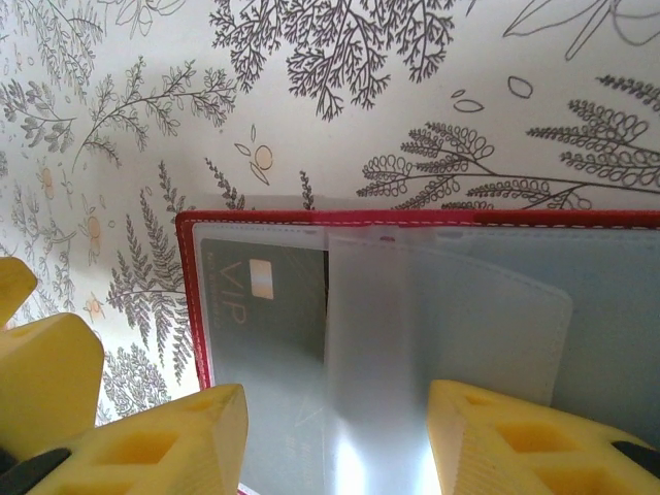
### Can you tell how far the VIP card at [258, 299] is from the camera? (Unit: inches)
4.6

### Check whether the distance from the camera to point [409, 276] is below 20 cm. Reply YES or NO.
YES

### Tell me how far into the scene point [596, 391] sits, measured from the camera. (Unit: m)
0.072

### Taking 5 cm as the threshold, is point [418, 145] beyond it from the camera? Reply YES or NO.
YES

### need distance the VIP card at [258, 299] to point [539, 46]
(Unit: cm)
9.0

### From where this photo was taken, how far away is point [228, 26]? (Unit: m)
0.122

